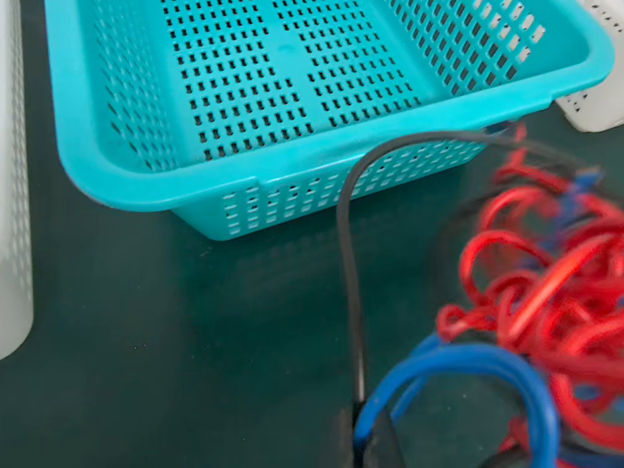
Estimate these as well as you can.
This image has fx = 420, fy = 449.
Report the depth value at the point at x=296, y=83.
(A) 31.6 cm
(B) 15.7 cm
(A) 31.6 cm

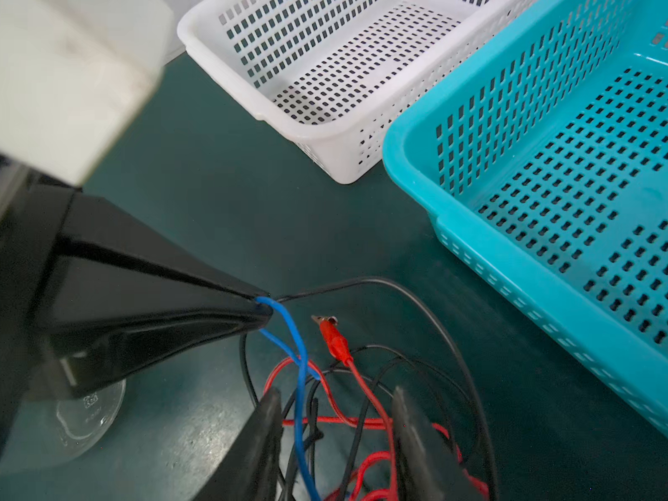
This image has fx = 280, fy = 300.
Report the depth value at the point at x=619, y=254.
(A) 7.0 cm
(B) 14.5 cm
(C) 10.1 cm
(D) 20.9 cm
(D) 20.9 cm

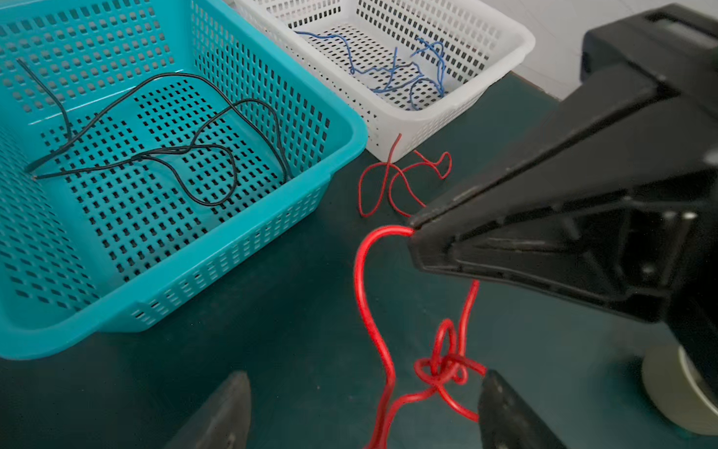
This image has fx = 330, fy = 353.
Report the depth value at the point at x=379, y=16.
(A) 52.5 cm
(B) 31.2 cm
(A) 52.5 cm

